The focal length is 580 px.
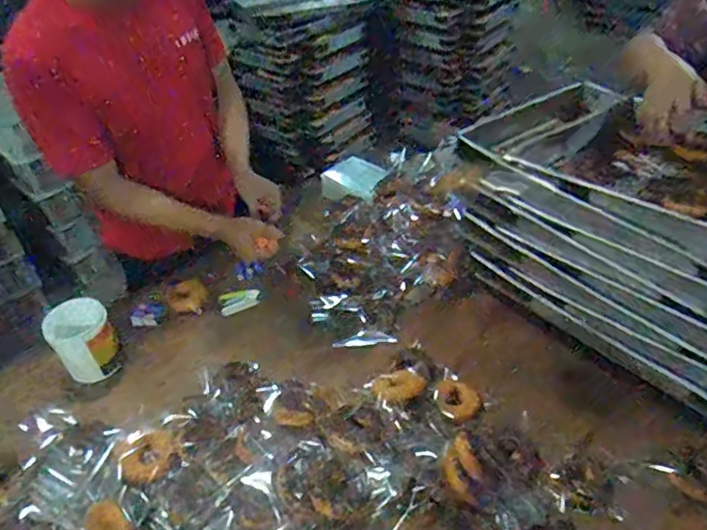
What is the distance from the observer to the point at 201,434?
90.0 centimetres

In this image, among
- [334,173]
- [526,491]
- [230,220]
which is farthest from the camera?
[334,173]

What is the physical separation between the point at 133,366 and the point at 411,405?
1.820 feet

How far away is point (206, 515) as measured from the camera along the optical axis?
0.828 meters

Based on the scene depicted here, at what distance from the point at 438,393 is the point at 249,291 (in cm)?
43.8

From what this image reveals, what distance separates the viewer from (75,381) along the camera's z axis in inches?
41.80

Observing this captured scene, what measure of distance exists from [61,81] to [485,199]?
2.614ft

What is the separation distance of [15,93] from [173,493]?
754mm

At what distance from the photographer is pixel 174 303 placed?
115.7 cm

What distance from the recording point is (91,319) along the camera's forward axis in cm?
105.7

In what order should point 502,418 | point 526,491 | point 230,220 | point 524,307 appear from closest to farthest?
point 526,491
point 502,418
point 524,307
point 230,220

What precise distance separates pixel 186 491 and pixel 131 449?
11.5cm

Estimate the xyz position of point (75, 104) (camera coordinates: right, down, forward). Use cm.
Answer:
(-51.6, -29.8, 107.8)

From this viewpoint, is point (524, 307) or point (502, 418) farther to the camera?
point (524, 307)

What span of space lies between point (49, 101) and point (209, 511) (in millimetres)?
777

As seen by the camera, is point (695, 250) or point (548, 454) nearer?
point (695, 250)

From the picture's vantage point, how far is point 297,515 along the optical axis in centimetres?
78.3

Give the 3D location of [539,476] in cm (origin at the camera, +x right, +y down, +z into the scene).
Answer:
(27.4, 31.3, 85.6)

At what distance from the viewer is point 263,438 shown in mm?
866

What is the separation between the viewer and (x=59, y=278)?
45.34 inches

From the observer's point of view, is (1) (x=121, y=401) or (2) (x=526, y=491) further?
(1) (x=121, y=401)

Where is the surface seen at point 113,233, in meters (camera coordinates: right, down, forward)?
(-0.482, -0.063, 1.163)

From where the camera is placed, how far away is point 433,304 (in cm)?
113.1
